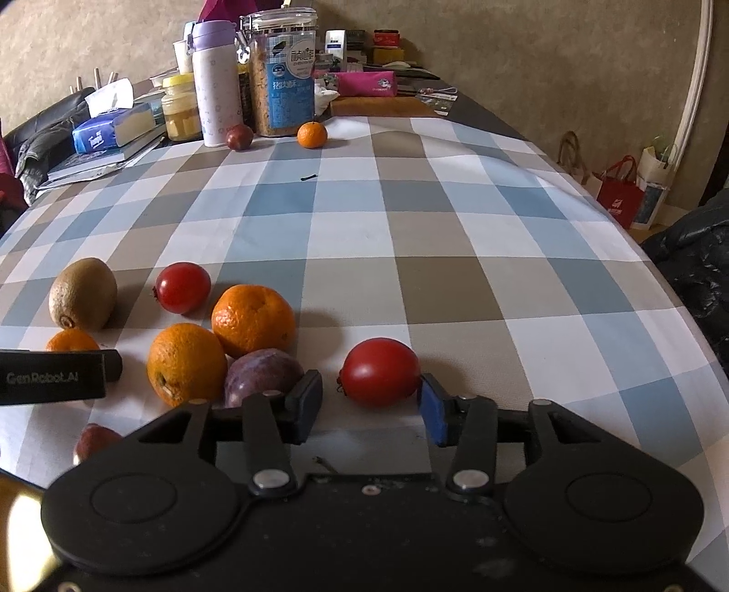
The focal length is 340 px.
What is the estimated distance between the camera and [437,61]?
4.058 feet

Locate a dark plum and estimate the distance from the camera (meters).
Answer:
(239, 136), 0.378 meters

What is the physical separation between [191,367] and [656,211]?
2.574 m

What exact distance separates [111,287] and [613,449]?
268 millimetres

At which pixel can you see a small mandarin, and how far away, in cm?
(312,135), 37.8 cm

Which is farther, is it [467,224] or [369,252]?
[467,224]

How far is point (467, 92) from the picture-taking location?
134.2cm

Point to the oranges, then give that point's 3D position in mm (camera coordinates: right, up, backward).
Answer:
(187, 364), at (-81, -29, -130)

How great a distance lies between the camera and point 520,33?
1.104 m

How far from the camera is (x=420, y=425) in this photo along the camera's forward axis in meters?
0.154

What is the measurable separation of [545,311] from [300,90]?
40.1 centimetres

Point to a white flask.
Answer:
(216, 86)

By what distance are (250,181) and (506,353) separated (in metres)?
0.295

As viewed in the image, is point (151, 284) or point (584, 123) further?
point (584, 123)

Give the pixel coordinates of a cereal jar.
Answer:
(285, 73)

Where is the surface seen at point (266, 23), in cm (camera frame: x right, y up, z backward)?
(-13.4, 34.8, -30.8)

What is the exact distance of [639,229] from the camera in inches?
67.97

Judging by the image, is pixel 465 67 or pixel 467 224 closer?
pixel 467 224

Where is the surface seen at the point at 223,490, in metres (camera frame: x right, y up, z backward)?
(-0.027, -0.034, -0.049)

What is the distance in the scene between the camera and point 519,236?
0.271 m

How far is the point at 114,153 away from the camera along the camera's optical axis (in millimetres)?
401

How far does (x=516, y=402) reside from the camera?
0.533ft
